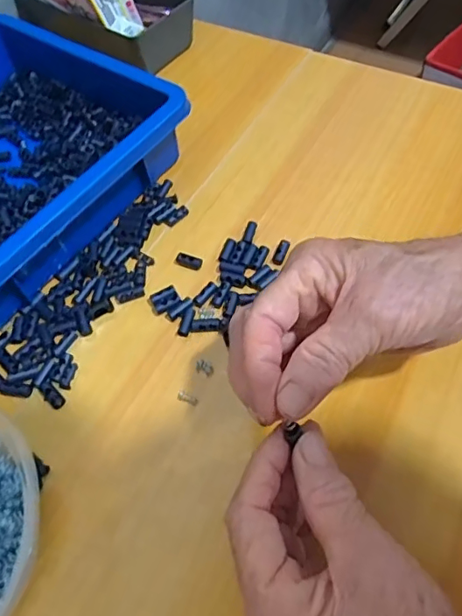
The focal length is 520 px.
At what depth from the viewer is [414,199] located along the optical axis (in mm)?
386

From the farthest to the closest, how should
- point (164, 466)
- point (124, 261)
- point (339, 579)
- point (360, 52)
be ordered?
point (360, 52) > point (124, 261) > point (164, 466) > point (339, 579)

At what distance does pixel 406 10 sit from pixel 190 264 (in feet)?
3.567

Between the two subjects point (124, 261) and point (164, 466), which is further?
point (124, 261)

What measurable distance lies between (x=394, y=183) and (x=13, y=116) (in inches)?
13.48

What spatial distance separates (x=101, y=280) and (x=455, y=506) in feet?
0.858

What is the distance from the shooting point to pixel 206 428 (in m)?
0.324

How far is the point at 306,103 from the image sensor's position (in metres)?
0.453

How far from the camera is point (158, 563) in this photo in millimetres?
297

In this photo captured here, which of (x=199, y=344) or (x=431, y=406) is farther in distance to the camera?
(x=199, y=344)

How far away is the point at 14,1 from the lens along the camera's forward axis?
509 millimetres

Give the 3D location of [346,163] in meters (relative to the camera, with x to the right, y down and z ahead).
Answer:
(0.094, -0.119, 0.407)

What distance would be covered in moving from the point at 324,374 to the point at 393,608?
0.282ft

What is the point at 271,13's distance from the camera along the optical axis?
3.101ft

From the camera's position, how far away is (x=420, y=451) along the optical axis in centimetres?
30.3

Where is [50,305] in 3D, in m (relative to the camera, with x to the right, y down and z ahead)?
(-0.124, -0.004, 0.376)

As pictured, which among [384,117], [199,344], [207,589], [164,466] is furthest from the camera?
[384,117]

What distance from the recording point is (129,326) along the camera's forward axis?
0.366 metres

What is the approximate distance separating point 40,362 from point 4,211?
0.126 m

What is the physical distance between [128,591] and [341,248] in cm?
20.3

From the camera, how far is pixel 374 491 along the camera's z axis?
29.7 cm

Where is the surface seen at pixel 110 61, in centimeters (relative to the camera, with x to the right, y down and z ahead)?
(-9.8, -20.0, 40.4)

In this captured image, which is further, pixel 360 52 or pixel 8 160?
pixel 360 52
